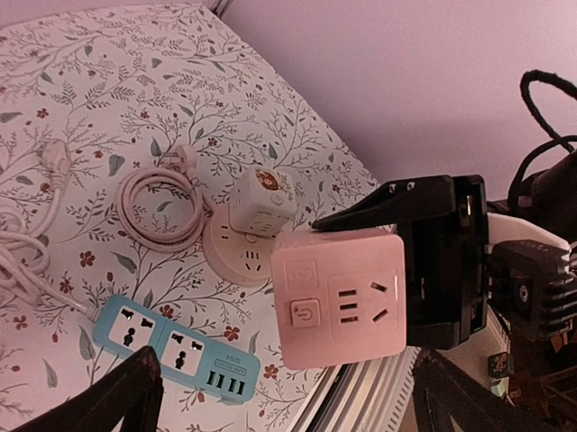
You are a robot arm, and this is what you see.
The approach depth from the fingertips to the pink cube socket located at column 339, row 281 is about 4.1 centimetres.
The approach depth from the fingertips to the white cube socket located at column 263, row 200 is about 22.1 centimetres.
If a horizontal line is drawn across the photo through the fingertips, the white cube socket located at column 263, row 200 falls above it.
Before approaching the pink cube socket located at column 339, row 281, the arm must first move 2.2 centimetres right and 0.6 centimetres up.
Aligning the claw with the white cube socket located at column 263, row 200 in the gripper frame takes 2.3 centimetres left and 3.2 centimetres down.
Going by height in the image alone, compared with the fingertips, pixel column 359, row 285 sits higher.
